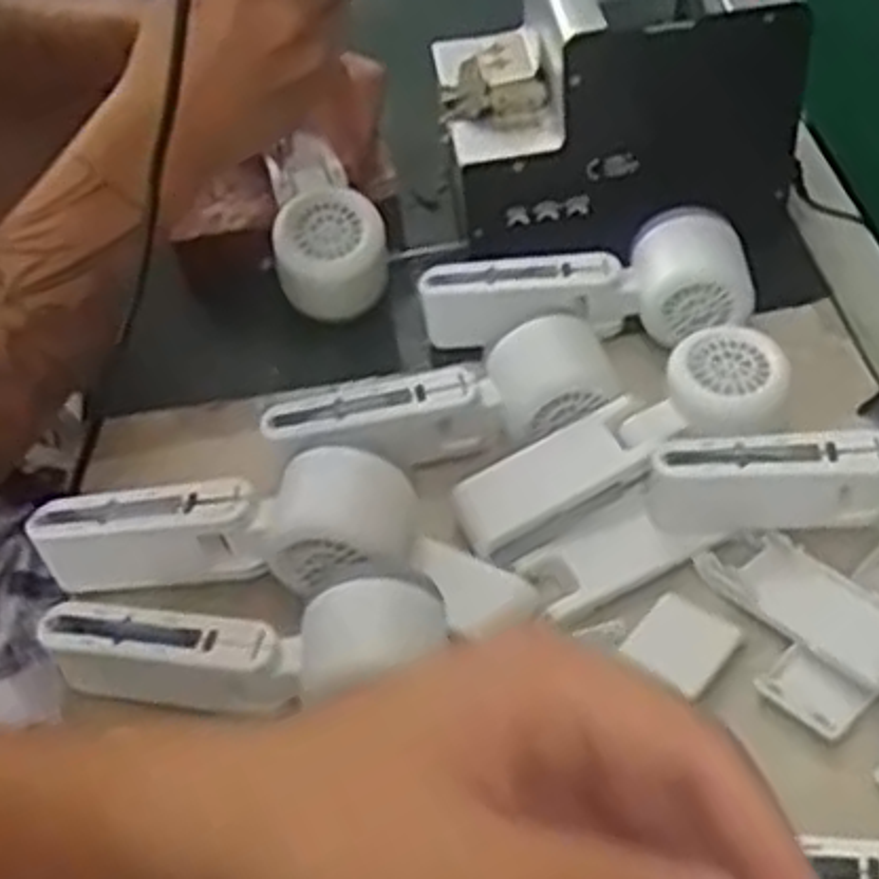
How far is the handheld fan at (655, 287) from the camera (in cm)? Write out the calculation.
Edges: (428, 336), (747, 260)
Physical size: about 17.2 cm
Size in the image = sqrt((747 - 428)^2 + (336 - 260)^2) = 328 px
Focal length: about 1240 px
Depth = focal length * physical size / size in the image = 1240 * 17.2 / 328 = 65.0 cm
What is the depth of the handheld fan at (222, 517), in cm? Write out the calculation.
Edges: (49, 571), (417, 497)
Physical size: about 16.5 cm
Size in the image = sqrt((417 - 49)^2 + (571 - 497)^2) = 375 px
Depth = focal length * physical size / size in the image = 1240 * 16.5 / 375 = 54.6 cm
